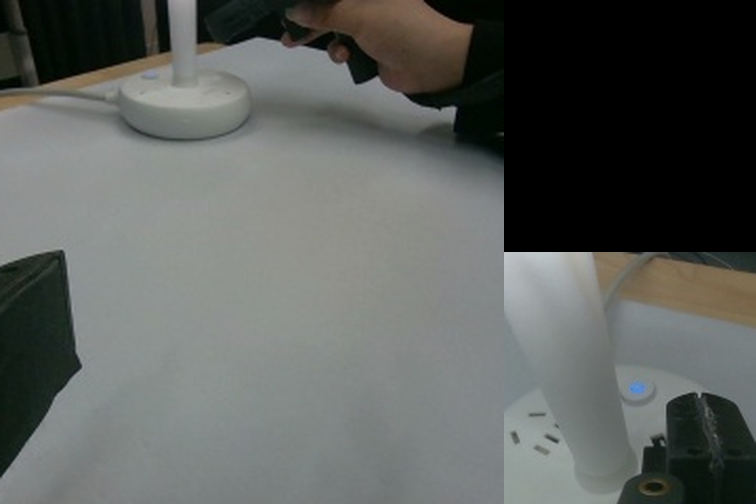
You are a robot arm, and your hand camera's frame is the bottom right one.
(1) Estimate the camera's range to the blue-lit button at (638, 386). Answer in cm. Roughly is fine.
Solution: 17 cm
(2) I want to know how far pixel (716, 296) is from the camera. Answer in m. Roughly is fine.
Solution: 0.31 m
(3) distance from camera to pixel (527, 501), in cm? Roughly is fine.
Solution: 14 cm
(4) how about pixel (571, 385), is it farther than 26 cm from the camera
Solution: no
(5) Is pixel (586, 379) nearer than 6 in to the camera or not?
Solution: yes
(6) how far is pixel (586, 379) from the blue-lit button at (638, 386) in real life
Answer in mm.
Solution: 72 mm
